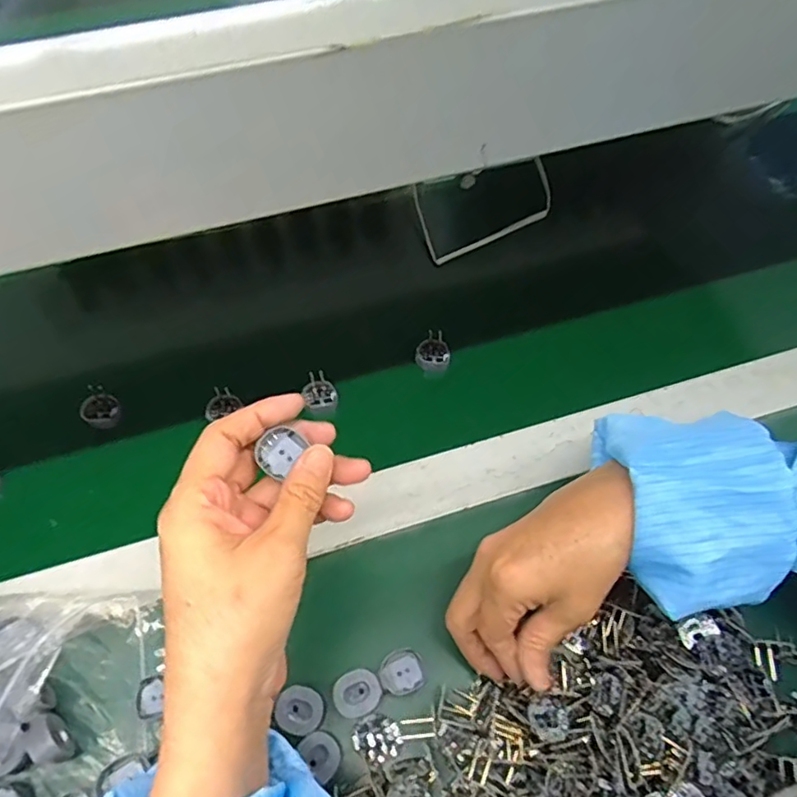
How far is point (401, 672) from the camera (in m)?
0.357
